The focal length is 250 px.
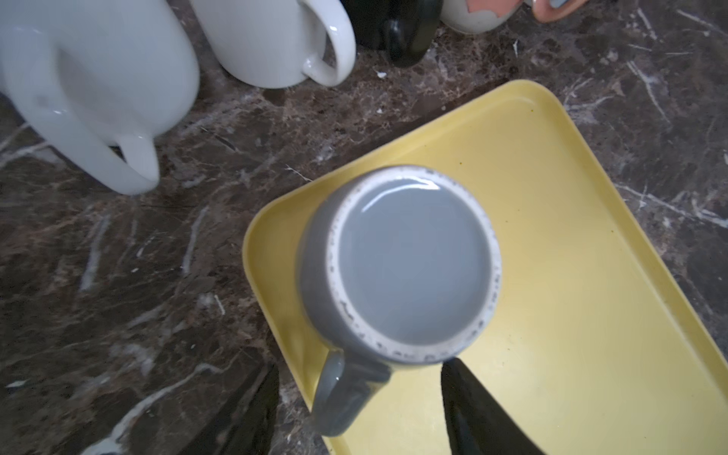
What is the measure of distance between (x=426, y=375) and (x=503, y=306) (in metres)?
0.072

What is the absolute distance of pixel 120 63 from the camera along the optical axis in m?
0.121

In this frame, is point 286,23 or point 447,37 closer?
point 286,23

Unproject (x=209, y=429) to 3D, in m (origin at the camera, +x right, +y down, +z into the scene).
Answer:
(-0.037, 0.047, 0.063)

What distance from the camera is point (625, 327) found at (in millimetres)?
194

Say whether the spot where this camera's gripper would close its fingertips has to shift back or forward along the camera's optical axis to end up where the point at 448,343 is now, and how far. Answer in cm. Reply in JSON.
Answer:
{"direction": "back", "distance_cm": 2.7}

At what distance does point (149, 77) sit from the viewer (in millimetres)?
136

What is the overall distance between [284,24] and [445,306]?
0.157 m

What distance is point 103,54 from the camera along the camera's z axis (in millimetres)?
114

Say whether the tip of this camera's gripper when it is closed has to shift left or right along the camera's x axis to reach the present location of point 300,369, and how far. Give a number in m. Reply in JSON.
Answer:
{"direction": "left", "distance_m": 0.034}

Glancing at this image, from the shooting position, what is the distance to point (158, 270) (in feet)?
0.507

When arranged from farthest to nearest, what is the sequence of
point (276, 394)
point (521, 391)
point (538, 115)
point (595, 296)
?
point (538, 115)
point (595, 296)
point (521, 391)
point (276, 394)

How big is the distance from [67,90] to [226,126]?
75mm

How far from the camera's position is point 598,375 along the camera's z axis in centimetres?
18.4

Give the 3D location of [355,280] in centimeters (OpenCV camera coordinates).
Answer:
(-0.1, 1.3, 6.8)

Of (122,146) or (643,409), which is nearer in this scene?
(122,146)

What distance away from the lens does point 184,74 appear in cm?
15.5

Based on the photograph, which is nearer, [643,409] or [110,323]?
[110,323]

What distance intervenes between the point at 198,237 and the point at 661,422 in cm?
34.7

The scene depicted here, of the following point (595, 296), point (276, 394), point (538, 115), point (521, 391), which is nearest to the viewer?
point (276, 394)

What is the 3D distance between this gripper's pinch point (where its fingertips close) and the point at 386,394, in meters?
0.080

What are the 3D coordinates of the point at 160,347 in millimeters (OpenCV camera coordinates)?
(-116, 64, 147)

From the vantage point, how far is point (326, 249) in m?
0.068

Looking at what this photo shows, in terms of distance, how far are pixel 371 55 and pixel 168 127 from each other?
15.7 centimetres

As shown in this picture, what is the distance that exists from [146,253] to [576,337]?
297 mm

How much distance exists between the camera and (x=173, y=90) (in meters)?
0.152

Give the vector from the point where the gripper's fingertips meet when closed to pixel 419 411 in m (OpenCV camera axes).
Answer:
(0.037, 0.057, 0.065)
